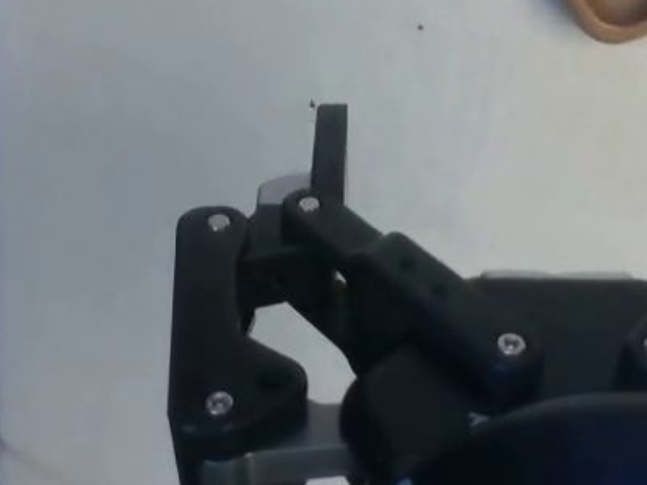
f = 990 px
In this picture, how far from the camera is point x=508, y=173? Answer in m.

Approximately 0.46m.

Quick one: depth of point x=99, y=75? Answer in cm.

The camera is 46cm from point x=99, y=75.

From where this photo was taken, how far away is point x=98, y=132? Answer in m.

The camera is 0.48m from point x=98, y=132.

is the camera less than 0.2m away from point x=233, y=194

No

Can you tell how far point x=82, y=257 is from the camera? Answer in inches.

21in.

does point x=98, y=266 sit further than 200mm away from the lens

Yes

